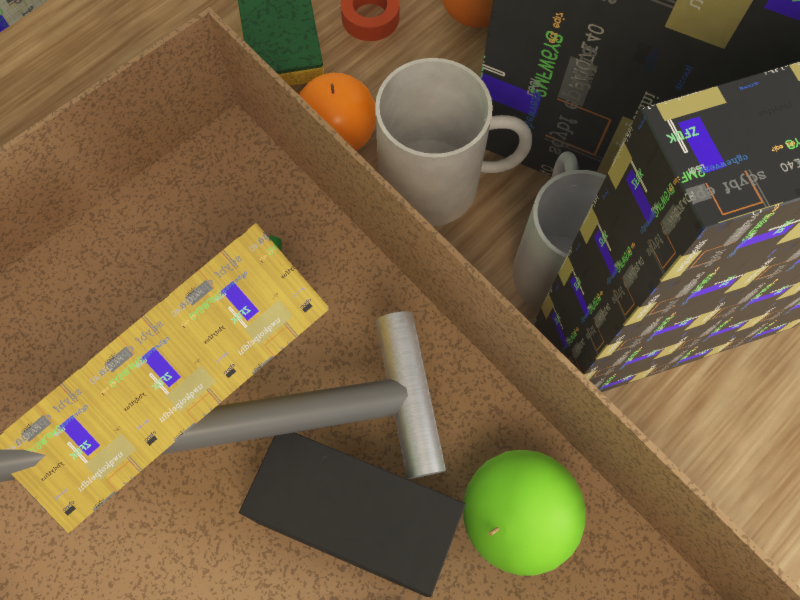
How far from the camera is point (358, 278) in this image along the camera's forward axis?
65.1 cm

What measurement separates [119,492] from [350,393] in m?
0.206

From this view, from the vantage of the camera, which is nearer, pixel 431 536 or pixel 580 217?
pixel 431 536

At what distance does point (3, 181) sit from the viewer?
57.9cm

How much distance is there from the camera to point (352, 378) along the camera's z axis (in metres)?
0.621

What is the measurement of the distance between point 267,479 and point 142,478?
0.136 m

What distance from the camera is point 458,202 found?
0.645 metres

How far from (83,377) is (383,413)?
188 mm

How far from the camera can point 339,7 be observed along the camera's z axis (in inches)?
29.64

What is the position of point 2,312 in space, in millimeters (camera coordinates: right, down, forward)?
(-320, 10, 640)

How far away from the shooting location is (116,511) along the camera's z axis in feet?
1.919

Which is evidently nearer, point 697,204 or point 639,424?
point 697,204

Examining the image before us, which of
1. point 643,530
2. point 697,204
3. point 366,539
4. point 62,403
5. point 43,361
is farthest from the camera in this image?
point 43,361

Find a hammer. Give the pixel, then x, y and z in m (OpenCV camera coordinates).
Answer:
[322, 409], at (-0.050, 0.071, 0.511)

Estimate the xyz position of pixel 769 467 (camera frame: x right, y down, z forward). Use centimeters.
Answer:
(28.0, 12.7, 60.1)

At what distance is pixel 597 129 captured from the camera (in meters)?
0.604

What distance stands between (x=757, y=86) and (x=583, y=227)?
126 millimetres

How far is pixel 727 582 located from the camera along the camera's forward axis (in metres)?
0.535
